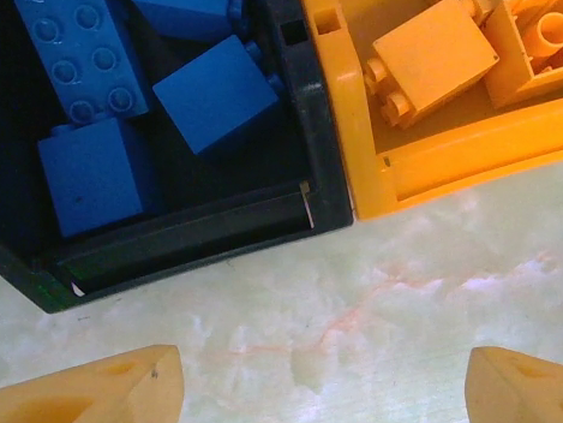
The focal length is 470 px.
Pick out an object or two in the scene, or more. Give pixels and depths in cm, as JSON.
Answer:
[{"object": "black bin", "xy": [174, 236], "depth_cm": 17.0}]

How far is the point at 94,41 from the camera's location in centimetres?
18.6

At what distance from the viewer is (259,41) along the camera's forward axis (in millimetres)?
197

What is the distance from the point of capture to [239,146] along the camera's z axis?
0.660 ft

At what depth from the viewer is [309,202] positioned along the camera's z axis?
0.538 ft

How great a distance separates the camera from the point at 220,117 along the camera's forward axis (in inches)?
7.06

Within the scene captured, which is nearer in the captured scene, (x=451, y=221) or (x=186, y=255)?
(x=186, y=255)

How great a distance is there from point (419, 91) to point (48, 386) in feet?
0.486

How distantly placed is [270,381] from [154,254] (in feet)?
0.251

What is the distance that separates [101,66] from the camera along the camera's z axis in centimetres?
18.8

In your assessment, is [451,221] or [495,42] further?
[451,221]

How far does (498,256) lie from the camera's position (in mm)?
200

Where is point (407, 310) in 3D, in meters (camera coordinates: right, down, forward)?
(0.054, 0.043, 0.202)

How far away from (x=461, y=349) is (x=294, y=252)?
83 millimetres

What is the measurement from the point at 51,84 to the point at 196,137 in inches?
3.07

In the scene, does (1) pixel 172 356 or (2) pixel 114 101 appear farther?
(2) pixel 114 101

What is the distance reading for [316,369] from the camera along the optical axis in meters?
0.203

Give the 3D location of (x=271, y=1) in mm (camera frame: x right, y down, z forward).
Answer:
(-3, -60, 134)
